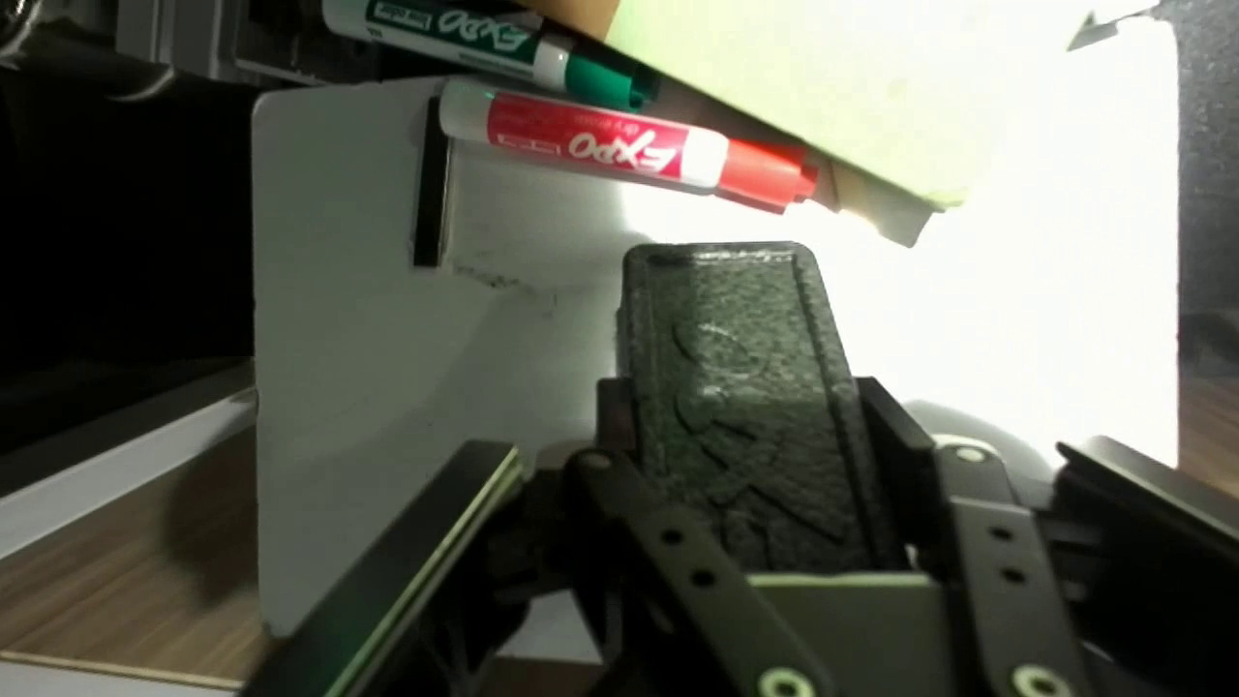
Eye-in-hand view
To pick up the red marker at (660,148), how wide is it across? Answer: ~1.7cm
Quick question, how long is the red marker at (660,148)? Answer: ~12.7cm
